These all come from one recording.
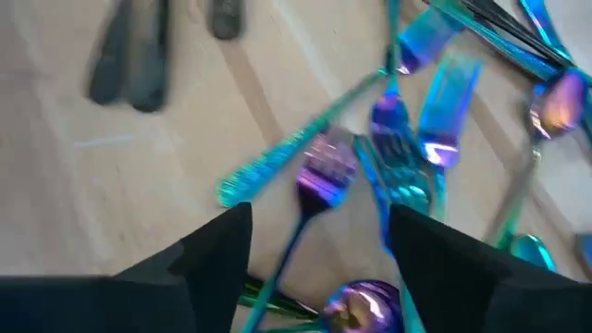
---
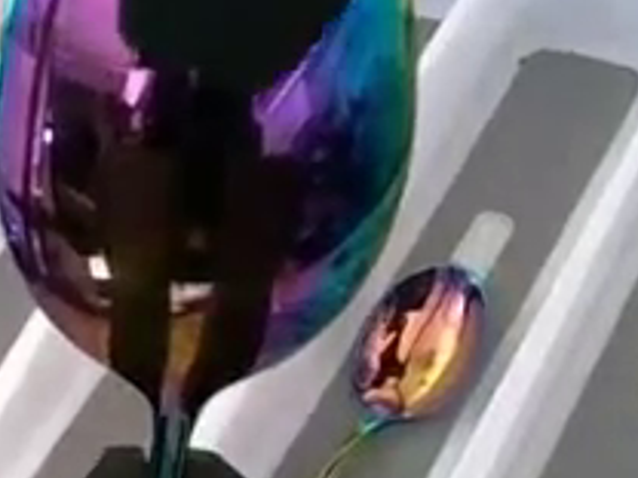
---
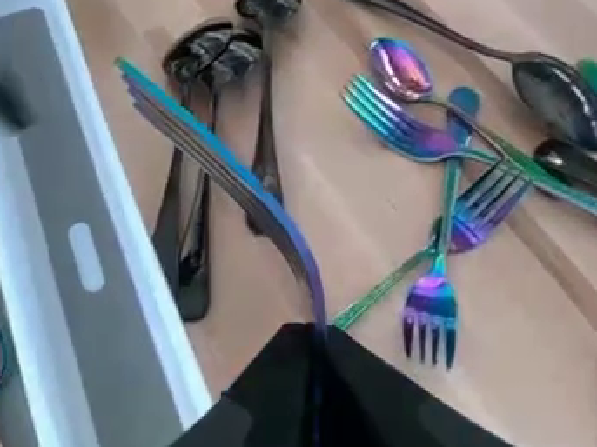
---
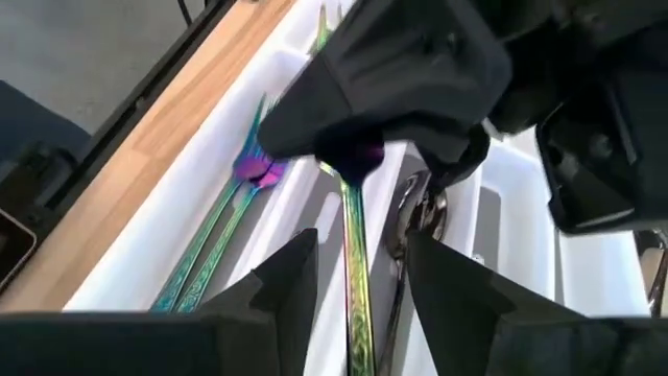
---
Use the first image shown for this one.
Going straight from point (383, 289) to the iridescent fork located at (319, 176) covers 2.4in.
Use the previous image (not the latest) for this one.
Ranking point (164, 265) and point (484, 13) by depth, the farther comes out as point (484, 13).
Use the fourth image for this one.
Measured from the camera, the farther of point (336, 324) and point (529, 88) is point (336, 324).
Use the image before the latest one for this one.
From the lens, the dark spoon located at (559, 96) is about 12.5in away.
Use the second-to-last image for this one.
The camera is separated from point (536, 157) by 12.1in.
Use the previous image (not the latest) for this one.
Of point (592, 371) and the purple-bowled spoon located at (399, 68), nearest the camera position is point (592, 371).
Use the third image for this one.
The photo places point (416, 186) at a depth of 11.9in.
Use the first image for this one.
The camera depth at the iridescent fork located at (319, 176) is 5.9in.
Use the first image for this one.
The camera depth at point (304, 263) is 5.6in.
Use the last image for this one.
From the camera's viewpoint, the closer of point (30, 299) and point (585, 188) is point (585, 188).
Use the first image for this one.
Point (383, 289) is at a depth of 5.5in.
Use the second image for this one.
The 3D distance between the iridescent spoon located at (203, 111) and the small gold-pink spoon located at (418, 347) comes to 7.7in.
